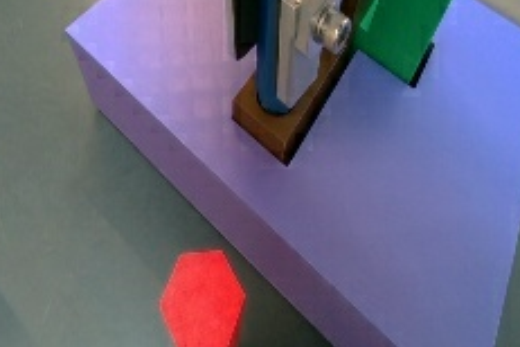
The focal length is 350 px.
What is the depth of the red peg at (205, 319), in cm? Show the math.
Physical size ≈ 2.0 cm
Endpoints: (163, 319), (241, 319)
Size in pixels = 241 - 163 = 78 px
Depth = focal length · physical size / size in pixels = 350 · 2.0 / 78 = 9.0 cm
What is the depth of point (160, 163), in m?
0.204
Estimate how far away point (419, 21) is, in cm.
16.9
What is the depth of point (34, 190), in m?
0.207
